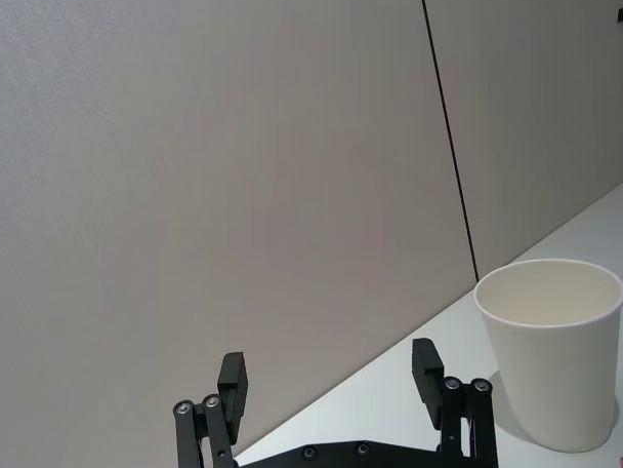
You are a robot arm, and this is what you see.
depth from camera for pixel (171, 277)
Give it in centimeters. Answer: About 32.4 centimeters.
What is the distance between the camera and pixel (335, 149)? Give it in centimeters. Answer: I'd say 38.9 centimeters.
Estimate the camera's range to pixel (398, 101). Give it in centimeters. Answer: It's roughly 42.2 centimeters from the lens.
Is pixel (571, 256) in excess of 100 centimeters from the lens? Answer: no
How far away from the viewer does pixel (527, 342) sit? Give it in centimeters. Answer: Estimated at 25.2 centimeters.
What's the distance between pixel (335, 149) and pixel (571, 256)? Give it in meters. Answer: That's roughly 0.360 meters.
